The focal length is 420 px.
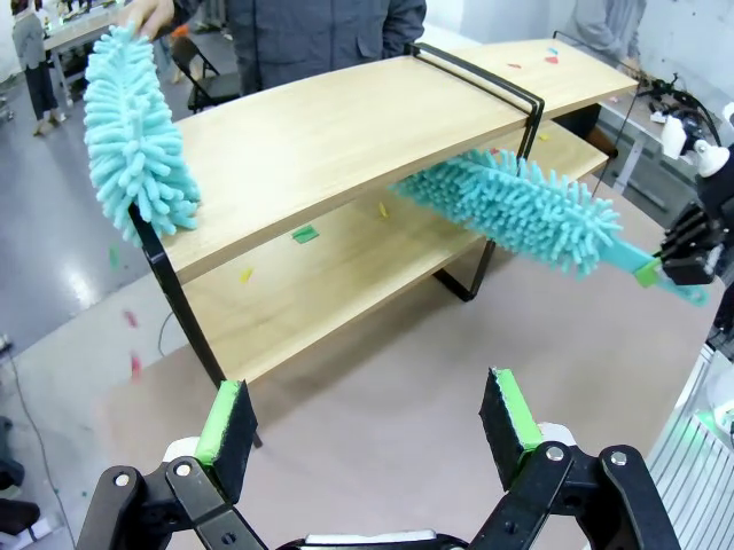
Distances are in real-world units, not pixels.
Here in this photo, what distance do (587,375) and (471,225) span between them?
1.118 feet

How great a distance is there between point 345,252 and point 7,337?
1.904m

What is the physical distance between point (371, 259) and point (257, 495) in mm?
330

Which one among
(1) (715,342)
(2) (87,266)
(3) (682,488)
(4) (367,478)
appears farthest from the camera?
(2) (87,266)

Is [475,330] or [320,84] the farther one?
[475,330]

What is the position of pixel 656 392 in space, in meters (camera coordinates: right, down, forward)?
(0.492, 0.190, 0.571)

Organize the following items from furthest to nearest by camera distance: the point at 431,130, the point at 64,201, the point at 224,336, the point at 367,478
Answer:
the point at 64,201 > the point at 367,478 > the point at 224,336 > the point at 431,130

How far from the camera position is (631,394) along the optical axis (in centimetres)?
57.1

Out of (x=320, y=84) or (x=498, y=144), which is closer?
(x=320, y=84)

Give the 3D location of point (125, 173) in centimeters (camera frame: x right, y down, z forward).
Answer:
(-16.5, -7.3, 24.5)

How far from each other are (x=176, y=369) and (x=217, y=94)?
1.979m

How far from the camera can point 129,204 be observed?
0.259m

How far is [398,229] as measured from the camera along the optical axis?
543 mm

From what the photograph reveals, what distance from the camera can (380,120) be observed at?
377mm

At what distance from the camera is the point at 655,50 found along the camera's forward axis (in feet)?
6.541

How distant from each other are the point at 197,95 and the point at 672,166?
340.5 centimetres

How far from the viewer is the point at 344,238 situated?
1.730ft

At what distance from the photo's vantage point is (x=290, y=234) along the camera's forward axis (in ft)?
1.734

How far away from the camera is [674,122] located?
0.291m

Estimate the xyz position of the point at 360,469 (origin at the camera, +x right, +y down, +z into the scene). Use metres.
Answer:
(-0.008, 0.240, 0.495)

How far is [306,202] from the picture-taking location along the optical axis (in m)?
0.297

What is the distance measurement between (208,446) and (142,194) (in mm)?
212

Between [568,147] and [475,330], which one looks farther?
[568,147]
